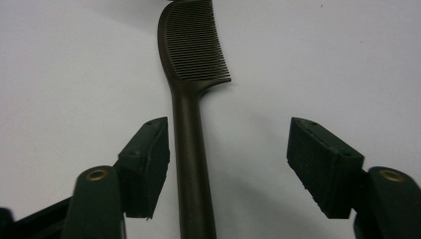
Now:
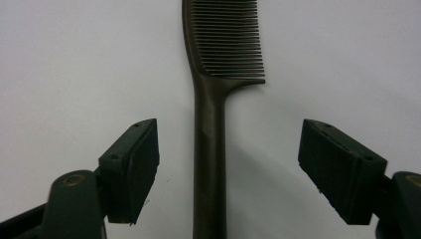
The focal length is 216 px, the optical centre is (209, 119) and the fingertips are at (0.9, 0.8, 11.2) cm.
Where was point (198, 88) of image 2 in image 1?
[173, 91]
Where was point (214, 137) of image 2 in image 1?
[192, 138]
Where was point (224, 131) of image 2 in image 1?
[202, 131]
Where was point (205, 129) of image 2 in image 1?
[183, 131]
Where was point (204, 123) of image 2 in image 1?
[182, 125]
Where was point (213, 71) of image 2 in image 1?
[185, 76]
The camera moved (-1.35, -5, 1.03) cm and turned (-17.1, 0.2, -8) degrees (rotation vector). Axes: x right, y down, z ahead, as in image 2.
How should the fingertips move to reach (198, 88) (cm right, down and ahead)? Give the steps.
In image 1: (173, 91)
Lens distortion: small
With the camera's turn undone = (173, 91) rotated by (17.1, -0.2, 8) degrees = (178, 15)
Parallax in y = 15 - 88 = -73 px
Pixels from centre = 15 - 119 = -104 px
Depth = (focal length * move down - pixels from centre * move ahead) / parallax = (216 * (-5) - (-104) * 1.03) / (-73) = (-1080 - (-107.12)) / (-73) = -972.88 / (-73) = 13.3 cm
Right of the camera = (x - centre x) * depth / focal length = (198 - 209) * 13.3 / 216 = -0.7 cm
Down from the camera = (y - centre y) * depth / focal length = (88 - 119) * 13.3 / 216 = -1.9 cm
Offset = (right, down, depth) - fingertips = (-0.7, -1.9, 13.3) - (0.9, 0.8, 11.2) = (-1.6, -2.7, 2.1) cm
Between the fingers? no
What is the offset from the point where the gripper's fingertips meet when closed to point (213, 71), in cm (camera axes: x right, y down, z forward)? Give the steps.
In image 1: (185, 76)
Lens distortion: small
With the camera's turn undone = (185, 76) rotated by (17.1, -0.2, 8) degrees = (193, -1)
Parallax in y = -1 - 71 = -72 px
Pixels from centre = -1 - 119 = -120 px
Depth = (focal length * move down - pixels from centre * move ahead) / parallax = (216 * (-5) - (-120) * 1.03) / (-72) = (-1080 - (-123.6)) / (-72) = -956.4 / (-72) = 13.3 cm
Right of the camera = (x - centre x) * depth / focal length = (213 - 209) * 13.3 / 216 = 0.2 cm
Down from the camera = (y - centre y) * depth / focal length = (71 - 119) * 13.3 / 216 = -3.0 cm
Offset = (right, down, depth) - fingertips = (0.2, -3.0, 13.3) - (0.9, 0.8, 11.2) = (-0.7, -3.8, 2.1) cm
Between the fingers? no
